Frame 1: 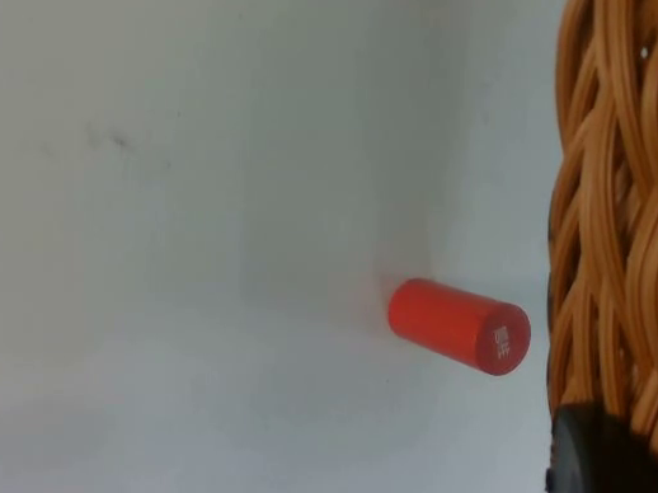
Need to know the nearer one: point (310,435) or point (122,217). Point (122,217).
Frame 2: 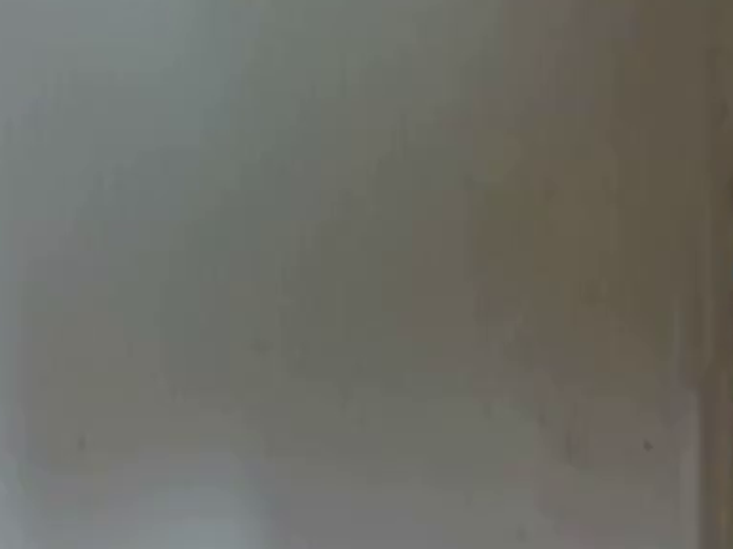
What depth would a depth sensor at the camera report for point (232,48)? 13 cm.
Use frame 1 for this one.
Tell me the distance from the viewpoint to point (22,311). 27 cm.
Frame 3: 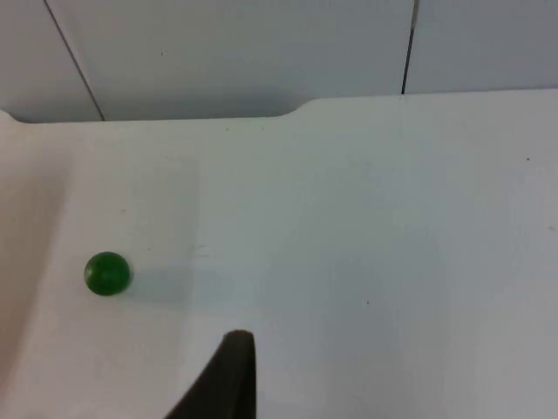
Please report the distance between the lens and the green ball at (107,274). 52 cm.
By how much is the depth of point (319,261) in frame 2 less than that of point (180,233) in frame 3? 45 cm.
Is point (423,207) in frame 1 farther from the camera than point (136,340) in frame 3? No.
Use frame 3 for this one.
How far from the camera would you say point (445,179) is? 60 cm.
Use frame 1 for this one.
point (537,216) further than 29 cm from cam Yes.
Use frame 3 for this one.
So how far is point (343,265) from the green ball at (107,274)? 24 cm.
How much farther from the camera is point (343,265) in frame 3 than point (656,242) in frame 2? 40 cm.
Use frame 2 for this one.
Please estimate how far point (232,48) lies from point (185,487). 5 cm.
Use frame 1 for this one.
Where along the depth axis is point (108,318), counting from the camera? 29 cm.
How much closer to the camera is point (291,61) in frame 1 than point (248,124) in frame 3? 36 cm.
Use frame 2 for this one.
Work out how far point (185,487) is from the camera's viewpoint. 13 cm.
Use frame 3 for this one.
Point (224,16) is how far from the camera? 59 cm.
